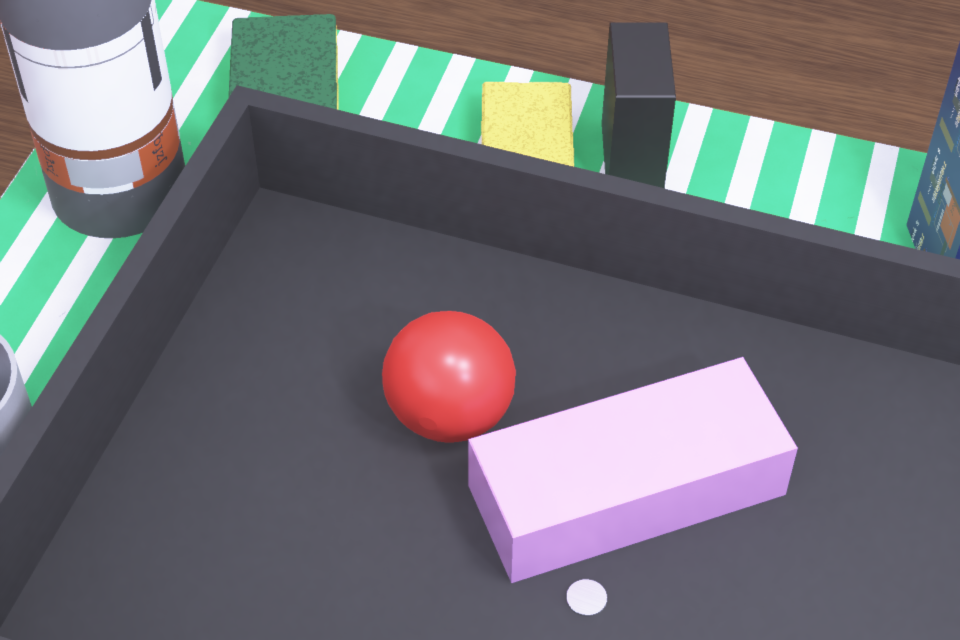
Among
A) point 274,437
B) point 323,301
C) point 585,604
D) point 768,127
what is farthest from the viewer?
point 768,127

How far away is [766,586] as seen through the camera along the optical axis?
0.894 m

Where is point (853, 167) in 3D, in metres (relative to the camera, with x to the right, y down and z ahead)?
(0.244, -0.100, 1.098)

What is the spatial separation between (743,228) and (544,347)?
5.36 inches

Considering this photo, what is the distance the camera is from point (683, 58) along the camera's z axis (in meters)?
2.289

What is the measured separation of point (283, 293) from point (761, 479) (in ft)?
1.025

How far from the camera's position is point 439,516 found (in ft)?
3.022

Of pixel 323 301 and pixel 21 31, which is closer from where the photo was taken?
pixel 21 31

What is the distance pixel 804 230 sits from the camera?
3.150ft

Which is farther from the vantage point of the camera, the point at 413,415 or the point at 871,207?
the point at 871,207

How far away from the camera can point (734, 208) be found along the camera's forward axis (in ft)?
3.186

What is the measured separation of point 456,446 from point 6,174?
1356 millimetres

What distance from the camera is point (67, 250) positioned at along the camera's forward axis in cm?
104.9

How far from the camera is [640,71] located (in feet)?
3.365

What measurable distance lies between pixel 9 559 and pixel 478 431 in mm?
256

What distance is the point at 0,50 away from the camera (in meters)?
2.295

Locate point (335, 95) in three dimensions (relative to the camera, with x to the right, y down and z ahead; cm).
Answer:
(-9.5, -14.7, 110.2)
